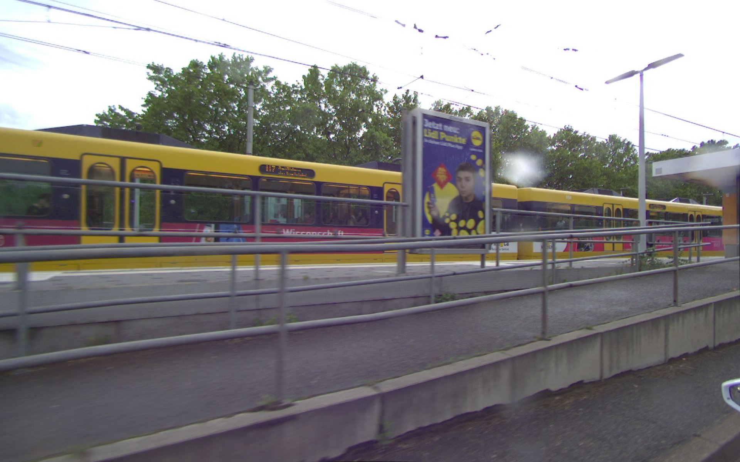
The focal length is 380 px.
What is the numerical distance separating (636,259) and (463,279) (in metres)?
4.61

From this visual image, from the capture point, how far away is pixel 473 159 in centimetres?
552

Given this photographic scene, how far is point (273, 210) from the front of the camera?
968cm

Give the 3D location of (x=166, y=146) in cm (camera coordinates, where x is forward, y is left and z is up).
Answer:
(856, 465, 190)

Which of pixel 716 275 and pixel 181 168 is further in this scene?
pixel 181 168

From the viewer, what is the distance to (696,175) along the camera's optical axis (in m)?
11.6

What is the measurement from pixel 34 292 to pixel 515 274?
563cm

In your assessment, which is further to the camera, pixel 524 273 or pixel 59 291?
pixel 524 273

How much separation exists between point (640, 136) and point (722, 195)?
4967 millimetres

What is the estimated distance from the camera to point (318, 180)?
10.3m

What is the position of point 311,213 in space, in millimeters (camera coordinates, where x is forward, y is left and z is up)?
(10230, 1636, 539)

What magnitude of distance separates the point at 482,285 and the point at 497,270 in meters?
0.33

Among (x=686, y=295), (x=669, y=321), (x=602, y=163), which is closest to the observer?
(x=669, y=321)

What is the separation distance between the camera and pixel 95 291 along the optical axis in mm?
3192

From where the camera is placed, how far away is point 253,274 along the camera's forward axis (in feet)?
12.9

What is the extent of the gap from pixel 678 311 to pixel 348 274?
3840 mm

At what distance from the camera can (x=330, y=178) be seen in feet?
34.6

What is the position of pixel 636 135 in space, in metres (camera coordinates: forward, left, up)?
(7.90, -5.49, 1.97)

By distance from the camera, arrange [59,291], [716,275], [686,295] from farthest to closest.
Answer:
[716,275] → [686,295] → [59,291]

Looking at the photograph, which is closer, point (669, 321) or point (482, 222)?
point (669, 321)

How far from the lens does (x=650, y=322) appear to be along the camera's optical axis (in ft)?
13.4

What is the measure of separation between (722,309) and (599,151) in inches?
2233

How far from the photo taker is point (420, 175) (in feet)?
16.5
